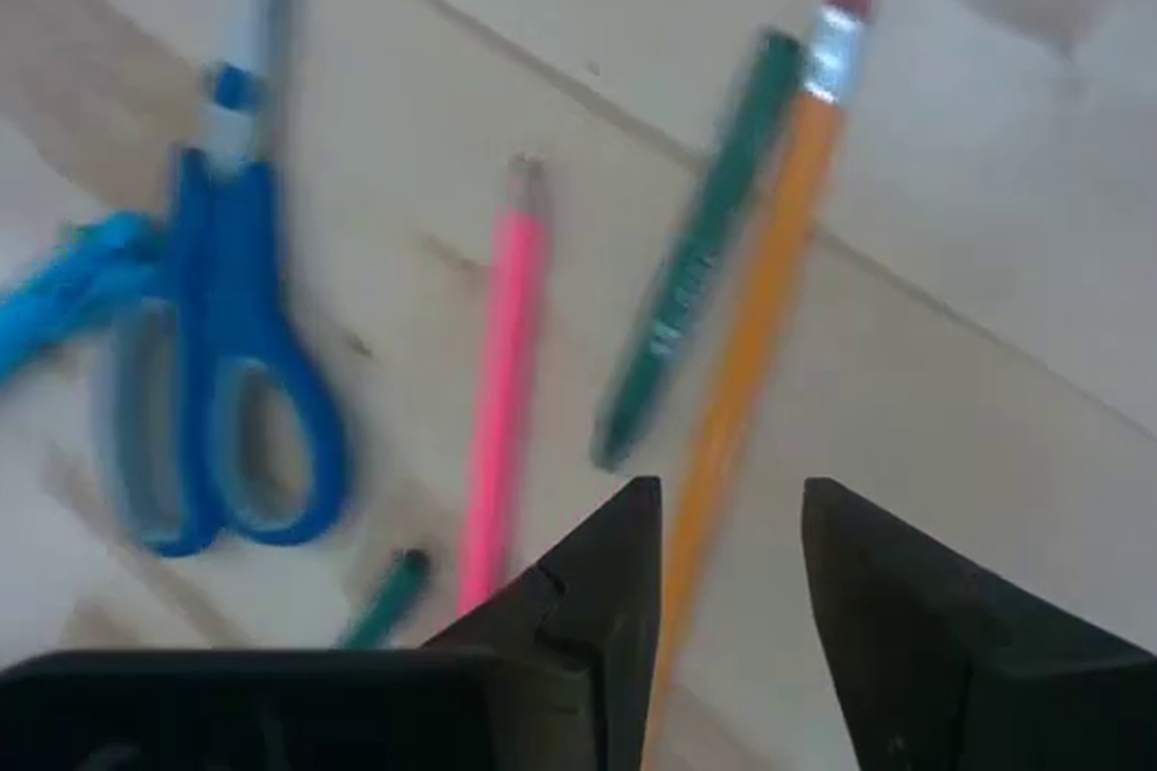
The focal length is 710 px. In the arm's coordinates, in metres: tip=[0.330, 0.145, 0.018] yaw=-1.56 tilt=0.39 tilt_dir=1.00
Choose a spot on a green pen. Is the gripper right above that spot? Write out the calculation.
Green pen: pixel (693, 282)
Going straight down, the gripper lands at: (774, 459)
Error right in the picture ≈ -0.017 m
Error up in the picture ≈ 0.034 m
Picture right, in the arm's axes = (cos(yaw), sin(yaw)) = (cos(-1.56), sin(-1.56)) = (0.011, -1.000)
Picture up, in the arm's axes = (-sin(yaw), cos(yaw)) = (1.000, 0.011)
Move = error right × picture right + error up × picture up = -0.017 × (0.011, -1.000) + 0.034 × (1.000, 0.011) = (0.034, 0.017) m
Goal = tip + move = (0.330, 0.145) + (0.034, 0.017) = (0.364, 0.162) m
Length of the move = √(0.034² + 0.017²) = 0.038 m
Lined up (within 0.02 m)? 0.038 ≥ 0.02, so no
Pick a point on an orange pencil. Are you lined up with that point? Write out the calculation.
Orange pencil: pixel (746, 358)
Going straight down, the gripper lands at: (774, 459)
Error right in the picture ≈ -0.006 m
Error up in the picture ≈ 0.020 m
Picture right, in the arm's axes = (cos(yaw), sin(yaw)) = (cos(-1.56), sin(-1.56)) = (0.011, -1.000)
Picture up, in the arm's axes = (-sin(yaw), cos(yaw)) = (1.000, 0.011)
Move = error right × picture right + error up × picture up = -0.006 × (0.011, -1.000) + 0.020 × (1.000, 0.011) = (0.020, 0.006) m
Goal = tip + move = (0.330, 0.145) + (0.020, 0.006) = (0.350, 0.151) m
Length of the move = √(0.020² + 0.006²) = 0.021 m
Lined up (within 0.02 m)? 0.021 ≥ 0.02, so no
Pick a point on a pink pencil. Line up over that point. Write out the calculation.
Pink pencil: pixel (495, 404)
Going straight down, the gripper lands at: (774, 459)
Error right in the picture ≈ -0.060 m
Error up in the picture ≈ 0.008 m
Picture right, in the arm's axes = (cos(yaw), sin(yaw)) = (cos(-1.56), sin(-1.56)) = (0.011, -1.000)
Picture up, in the arm's axes = (-sin(yaw), cos(yaw)) = (1.000, 0.011)
Move = error right × picture right + error up × picture up = -0.060 × (0.011, -1.000) + 0.008 × (1.000, 0.011) = (0.007, 0.060) m
Goal = tip + move = (0.330, 0.145) + (0.007, 0.060) = (0.337, 0.205) m
Length of the move = √(0.007² + 0.060²) = 0.060 m
Lined up before moving (within 0.02 m)? 0.060 ≥ 0.02, so no
